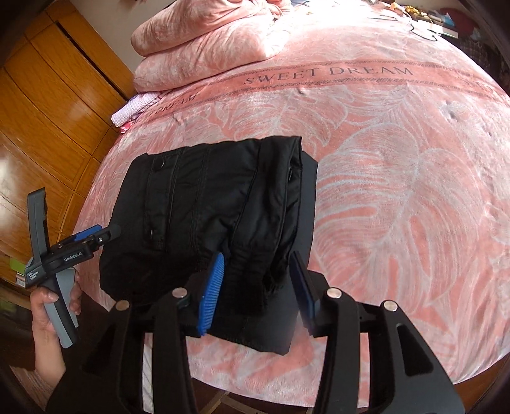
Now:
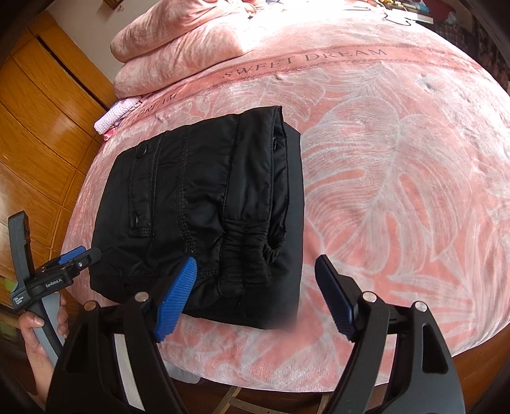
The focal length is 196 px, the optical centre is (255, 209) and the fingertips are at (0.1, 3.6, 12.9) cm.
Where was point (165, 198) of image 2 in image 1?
[180, 218]
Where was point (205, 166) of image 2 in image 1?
[223, 192]
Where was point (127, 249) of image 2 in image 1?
[139, 258]
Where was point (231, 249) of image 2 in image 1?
[234, 272]
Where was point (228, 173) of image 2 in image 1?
[244, 202]
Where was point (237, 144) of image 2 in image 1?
[256, 175]
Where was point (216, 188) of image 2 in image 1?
[230, 214]
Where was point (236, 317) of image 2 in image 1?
[237, 338]
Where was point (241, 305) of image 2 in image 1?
[242, 329]
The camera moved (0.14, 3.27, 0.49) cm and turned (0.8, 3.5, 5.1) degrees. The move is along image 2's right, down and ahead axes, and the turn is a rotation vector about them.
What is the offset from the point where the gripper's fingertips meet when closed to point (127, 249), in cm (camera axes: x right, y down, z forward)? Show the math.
In image 1: (139, 258)
Lens distortion: too large to triangulate
Depth ≈ 18.3 cm
Right of the camera ≈ -14.4 cm
Down from the camera ≈ 4.6 cm
From the fingertips = (right, down, depth) − fingertips = (-14.4, 4.6, 18.3) − (0.1, 3.6, 12.9) = (-14.5, 1.0, 5.4) cm
If I closed now, would that point be between the fingertips? no
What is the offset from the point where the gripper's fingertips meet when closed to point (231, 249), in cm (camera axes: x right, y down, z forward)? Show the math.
In image 1: (234, 272)
Lens distortion: too large to triangulate
Depth ≈ 13.4 cm
Right of the camera = (x − centre x) × depth ÷ focal length = (231 − 255) × 13.4 ÷ 196 = -1.6 cm
Down from the camera = (y − centre y) × depth ÷ focal length = (249 − 209) × 13.4 ÷ 196 = 2.7 cm
From the fingertips = (right, down, depth) − fingertips = (-1.6, 2.7, 13.4) − (0.1, 3.6, 12.9) = (-1.7, -0.9, 0.5) cm
If I closed now, would that point be between the fingertips? maybe
